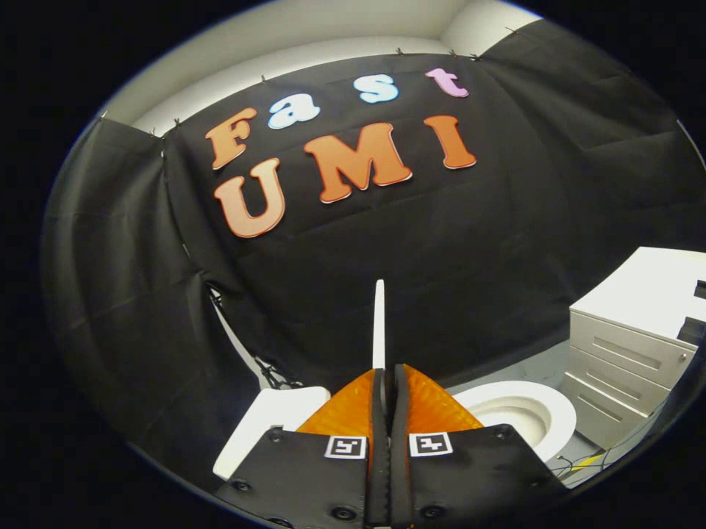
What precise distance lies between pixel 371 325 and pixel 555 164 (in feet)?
4.558

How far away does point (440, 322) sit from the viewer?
1.032 metres

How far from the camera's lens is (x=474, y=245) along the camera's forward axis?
94.9 centimetres

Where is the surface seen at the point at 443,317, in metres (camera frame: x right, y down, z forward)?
(0.413, 0.282, 1.025)

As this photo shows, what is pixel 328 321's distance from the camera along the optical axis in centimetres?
110.4

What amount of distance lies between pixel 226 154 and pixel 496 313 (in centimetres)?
159.9

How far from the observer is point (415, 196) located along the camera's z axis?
3.062 feet

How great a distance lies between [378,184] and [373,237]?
0.252m

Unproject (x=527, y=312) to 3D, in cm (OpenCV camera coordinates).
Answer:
(89.2, 28.2, 98.3)

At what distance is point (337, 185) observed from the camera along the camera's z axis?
0.935 m

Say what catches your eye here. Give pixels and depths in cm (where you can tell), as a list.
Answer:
- lid [379, 323]
- bowl [521, 411]: 39.1 cm

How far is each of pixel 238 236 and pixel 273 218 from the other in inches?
8.24

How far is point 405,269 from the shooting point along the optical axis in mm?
990

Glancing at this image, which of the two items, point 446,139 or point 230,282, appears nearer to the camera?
point 446,139

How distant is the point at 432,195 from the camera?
93.0 centimetres

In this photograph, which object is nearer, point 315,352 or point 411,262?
point 411,262

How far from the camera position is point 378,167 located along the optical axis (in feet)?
3.006
